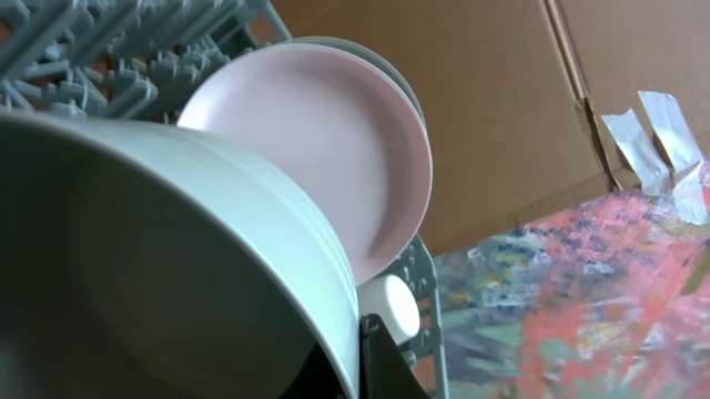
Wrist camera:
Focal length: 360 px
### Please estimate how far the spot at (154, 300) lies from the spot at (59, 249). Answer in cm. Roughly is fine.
Approximately 3 cm.

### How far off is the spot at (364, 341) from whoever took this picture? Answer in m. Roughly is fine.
Approximately 0.07 m.

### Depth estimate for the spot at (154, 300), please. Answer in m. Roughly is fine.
Approximately 0.12 m.

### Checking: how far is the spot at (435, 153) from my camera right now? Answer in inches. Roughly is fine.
Approximately 31 in.

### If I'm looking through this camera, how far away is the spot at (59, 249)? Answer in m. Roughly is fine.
Approximately 0.11 m.

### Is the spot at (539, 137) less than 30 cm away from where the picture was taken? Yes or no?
No.

